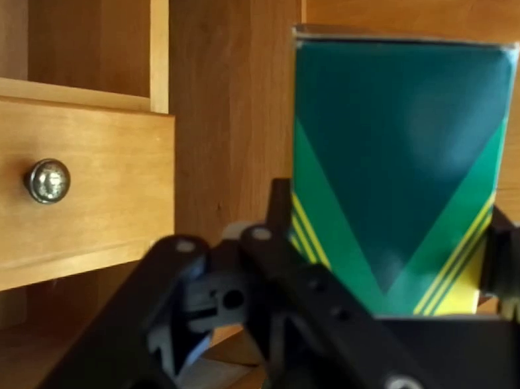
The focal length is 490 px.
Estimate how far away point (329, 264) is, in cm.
13.4
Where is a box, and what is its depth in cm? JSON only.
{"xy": [403, 97], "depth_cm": 12.2}
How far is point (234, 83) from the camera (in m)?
0.424
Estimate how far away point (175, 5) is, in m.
0.454
